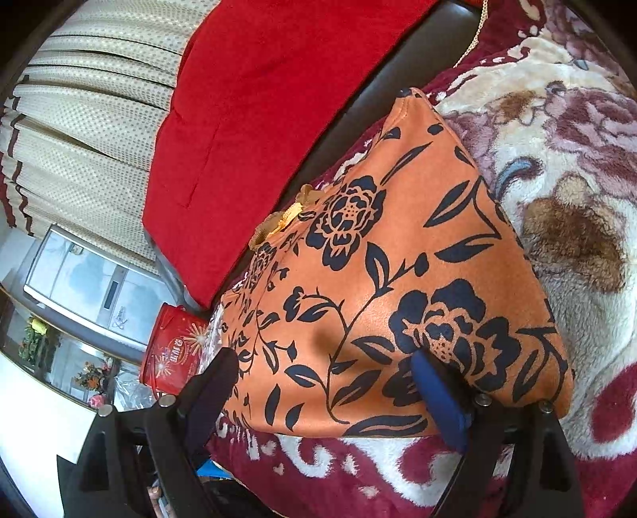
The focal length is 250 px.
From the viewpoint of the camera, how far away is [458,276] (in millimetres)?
90

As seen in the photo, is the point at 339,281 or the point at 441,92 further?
the point at 441,92

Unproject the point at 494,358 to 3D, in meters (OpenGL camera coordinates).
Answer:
(0.061, -0.028, -0.068)

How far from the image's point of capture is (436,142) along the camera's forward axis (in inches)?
4.80

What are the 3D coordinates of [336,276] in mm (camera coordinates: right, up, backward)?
(9, 2, -161)

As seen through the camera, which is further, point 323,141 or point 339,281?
point 323,141

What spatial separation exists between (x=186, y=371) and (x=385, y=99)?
920mm

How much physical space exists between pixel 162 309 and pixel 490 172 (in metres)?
0.949

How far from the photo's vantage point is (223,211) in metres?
0.604

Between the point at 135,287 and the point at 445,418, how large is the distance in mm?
1744

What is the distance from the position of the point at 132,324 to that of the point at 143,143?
1071mm

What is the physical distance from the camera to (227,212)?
0.601 m

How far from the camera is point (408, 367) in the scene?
108 millimetres

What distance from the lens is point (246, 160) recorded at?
1.608ft

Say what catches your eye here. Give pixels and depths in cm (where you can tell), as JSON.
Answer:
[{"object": "beige dotted curtain", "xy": [92, 132]}, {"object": "red tin", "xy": [171, 351], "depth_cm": 70.6}, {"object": "red cushion", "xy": [255, 112], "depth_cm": 41.4}, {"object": "orange garment", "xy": [390, 279], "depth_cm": 12.2}, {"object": "glass-topped table", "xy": [80, 275]}]

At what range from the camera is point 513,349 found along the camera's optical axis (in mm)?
63

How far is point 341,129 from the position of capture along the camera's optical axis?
363 mm

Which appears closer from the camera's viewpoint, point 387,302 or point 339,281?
point 387,302
